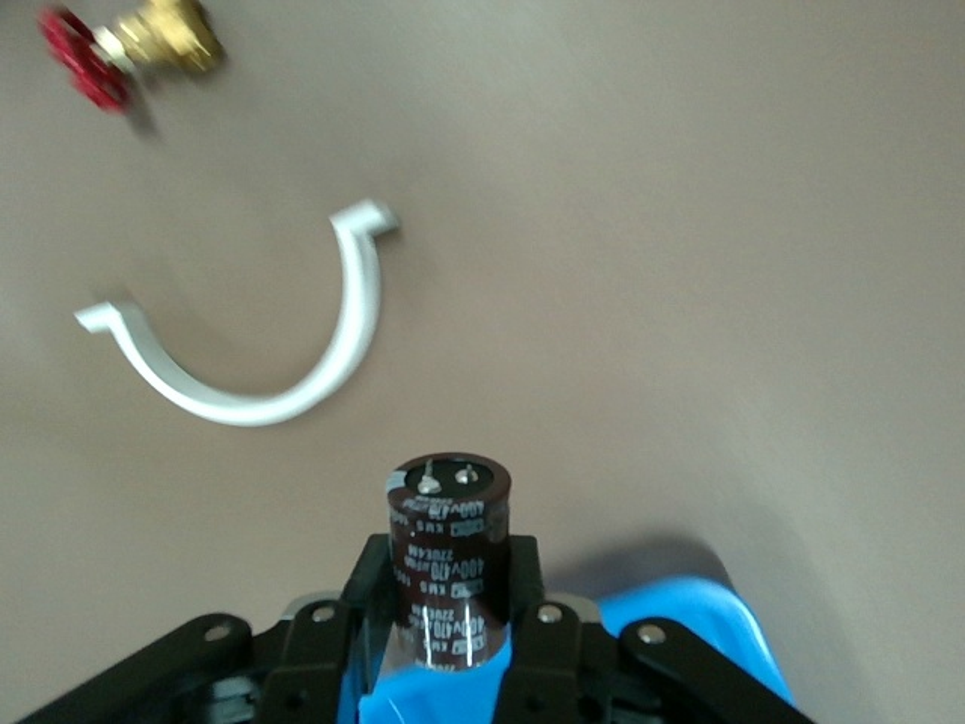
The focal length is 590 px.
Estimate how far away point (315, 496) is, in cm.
37.1
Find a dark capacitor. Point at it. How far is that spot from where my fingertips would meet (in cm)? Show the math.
Where the fingertips would meet: at (450, 589), depth ≈ 16.4 cm
Dark capacitor: at (450, 557), depth ≈ 13.6 cm
Forward = object depth - fingertip depth = 13.6 - 16.4 = -2.8 cm
Right of the fingertips ≈ 0.2 cm
Down from the fingertips ≈ -1.8 cm
Total distance = √(forward² + right² + down²) = √((-2.8)² + 0.2² + (-1.8)²) = 3.3 cm
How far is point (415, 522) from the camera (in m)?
0.136
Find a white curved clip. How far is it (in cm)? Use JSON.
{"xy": [252, 409], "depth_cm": 33.9}
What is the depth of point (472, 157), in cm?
31.4
